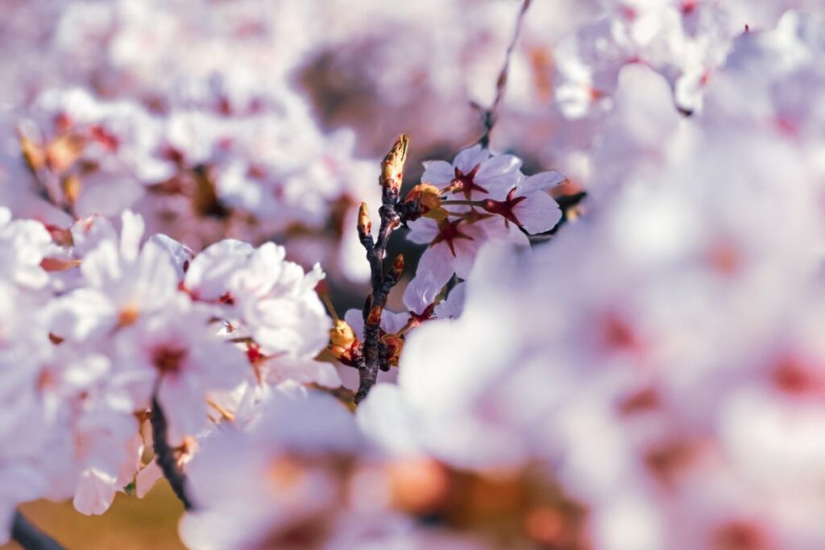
The 3D distance between the brown stem at [377, 266] and the sakura flower at [179, 364] comes to 2.4 in.
Of the brown stem at [377, 266] and the sakura flower at [179, 364], the one sitting further away is the brown stem.
The estimated length of the brown stem at [377, 266] is 2.6 in.
